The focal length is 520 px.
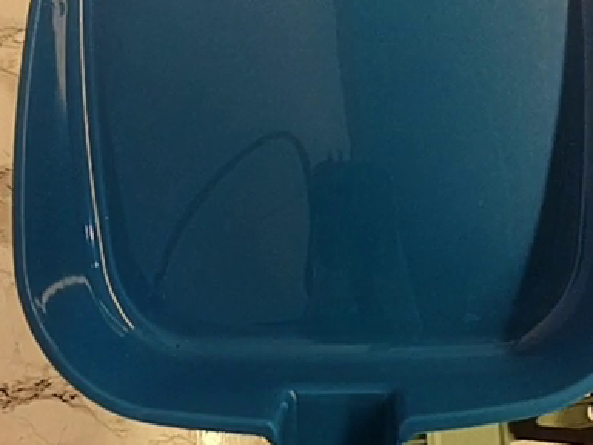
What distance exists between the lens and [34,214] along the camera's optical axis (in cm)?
8.6

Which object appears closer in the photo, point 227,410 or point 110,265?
point 227,410

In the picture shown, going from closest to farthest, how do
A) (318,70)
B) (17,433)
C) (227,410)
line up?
1. (227,410)
2. (318,70)
3. (17,433)

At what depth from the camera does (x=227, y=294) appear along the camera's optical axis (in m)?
0.099

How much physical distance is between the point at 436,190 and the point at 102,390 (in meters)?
0.069

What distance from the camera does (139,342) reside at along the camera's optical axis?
0.098 metres

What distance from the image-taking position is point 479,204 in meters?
0.093

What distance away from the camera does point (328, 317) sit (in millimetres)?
96

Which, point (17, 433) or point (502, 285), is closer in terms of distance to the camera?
point (502, 285)

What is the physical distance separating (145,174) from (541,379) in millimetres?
83

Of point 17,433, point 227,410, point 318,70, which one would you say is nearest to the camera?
point 227,410

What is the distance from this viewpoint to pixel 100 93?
0.101m

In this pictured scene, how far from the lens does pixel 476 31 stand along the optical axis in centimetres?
9.4

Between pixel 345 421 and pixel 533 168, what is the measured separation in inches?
2.29

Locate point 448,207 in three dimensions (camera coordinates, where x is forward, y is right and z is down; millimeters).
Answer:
(94, 28, -3)

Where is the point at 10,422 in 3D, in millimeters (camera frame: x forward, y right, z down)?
(279, -184, 121)

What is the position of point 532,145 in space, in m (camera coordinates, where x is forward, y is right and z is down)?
(0.092, 0.045, -0.015)

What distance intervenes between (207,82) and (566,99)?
71 millimetres

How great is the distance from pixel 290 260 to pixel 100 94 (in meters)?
0.052

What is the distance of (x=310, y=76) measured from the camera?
98mm

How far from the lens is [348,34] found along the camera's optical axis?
0.097 m

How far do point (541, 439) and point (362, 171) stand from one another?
25.8 centimetres

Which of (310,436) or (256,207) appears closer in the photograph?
(310,436)
